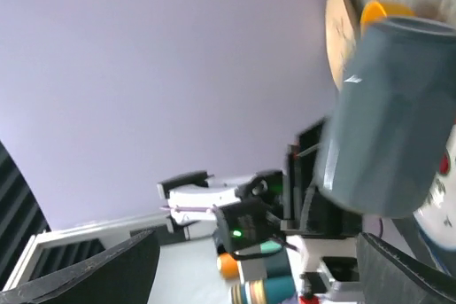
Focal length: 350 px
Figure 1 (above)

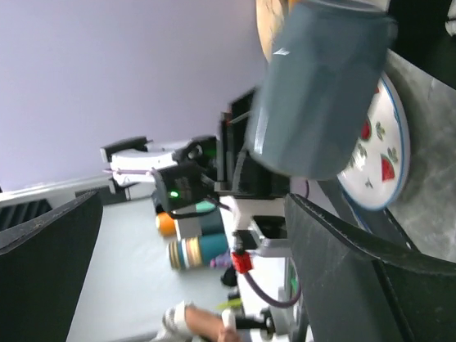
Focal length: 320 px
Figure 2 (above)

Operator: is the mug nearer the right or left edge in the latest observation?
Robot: right
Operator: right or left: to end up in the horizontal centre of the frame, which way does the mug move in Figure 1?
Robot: left
